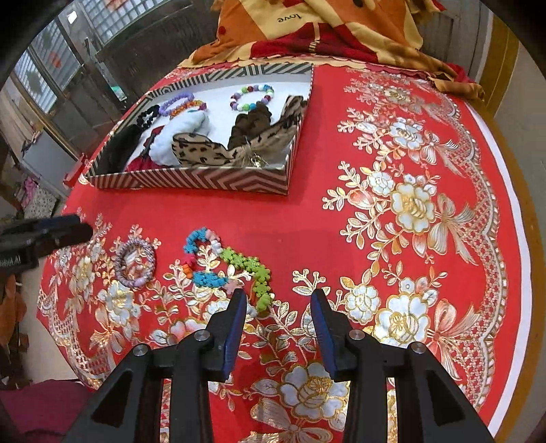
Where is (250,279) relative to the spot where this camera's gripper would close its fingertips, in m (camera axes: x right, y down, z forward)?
(-0.020, -0.007, 0.033)

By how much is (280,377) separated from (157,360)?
0.099 metres

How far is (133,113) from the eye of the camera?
0.278 m

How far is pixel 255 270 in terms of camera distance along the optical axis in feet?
0.532

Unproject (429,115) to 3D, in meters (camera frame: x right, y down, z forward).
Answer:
(0.229, -0.189, 0.207)

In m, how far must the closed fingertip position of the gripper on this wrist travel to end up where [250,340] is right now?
0.046

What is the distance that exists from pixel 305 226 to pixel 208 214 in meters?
0.091

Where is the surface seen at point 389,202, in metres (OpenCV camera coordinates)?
(0.103, -0.036, 0.168)

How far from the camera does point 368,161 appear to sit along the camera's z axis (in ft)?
0.617

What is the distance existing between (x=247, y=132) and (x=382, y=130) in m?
0.157

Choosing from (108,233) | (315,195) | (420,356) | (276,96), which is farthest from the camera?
(276,96)

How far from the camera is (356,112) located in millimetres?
220

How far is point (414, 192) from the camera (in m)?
0.168

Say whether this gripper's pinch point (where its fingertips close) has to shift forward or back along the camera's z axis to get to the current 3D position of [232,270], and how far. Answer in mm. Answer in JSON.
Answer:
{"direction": "forward", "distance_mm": 38}

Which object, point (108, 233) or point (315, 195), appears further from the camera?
point (108, 233)

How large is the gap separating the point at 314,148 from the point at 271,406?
240 mm

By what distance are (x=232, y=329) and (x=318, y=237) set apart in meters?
0.106

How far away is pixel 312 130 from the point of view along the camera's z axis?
215 millimetres

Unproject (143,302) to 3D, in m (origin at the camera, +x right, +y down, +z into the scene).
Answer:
(-0.128, 0.059, 0.169)

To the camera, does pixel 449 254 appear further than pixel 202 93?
No

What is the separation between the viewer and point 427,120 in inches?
8.00

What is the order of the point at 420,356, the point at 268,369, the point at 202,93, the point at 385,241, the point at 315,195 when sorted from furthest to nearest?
1. the point at 202,93
2. the point at 315,195
3. the point at 385,241
4. the point at 268,369
5. the point at 420,356

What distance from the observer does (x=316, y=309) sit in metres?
0.104

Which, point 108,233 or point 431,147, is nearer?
point 431,147

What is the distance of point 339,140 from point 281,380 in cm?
23.5

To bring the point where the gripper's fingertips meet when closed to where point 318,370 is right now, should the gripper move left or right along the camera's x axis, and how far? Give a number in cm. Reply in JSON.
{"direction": "right", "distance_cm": 3.0}

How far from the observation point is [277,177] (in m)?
0.158
